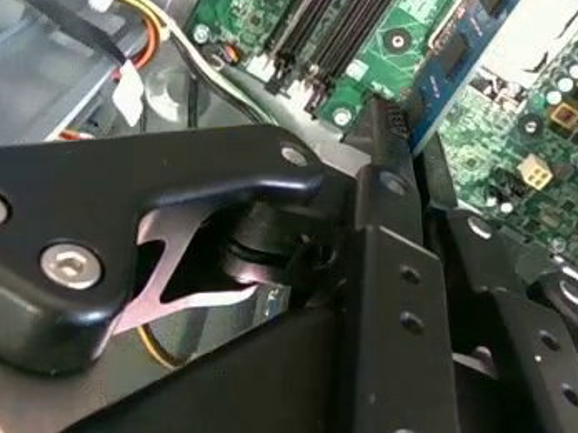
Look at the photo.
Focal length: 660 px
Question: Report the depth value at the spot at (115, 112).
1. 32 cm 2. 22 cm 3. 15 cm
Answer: 1.

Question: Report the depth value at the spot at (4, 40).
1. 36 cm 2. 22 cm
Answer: 2.

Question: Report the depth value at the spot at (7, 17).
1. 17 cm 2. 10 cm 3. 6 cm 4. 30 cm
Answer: 4.

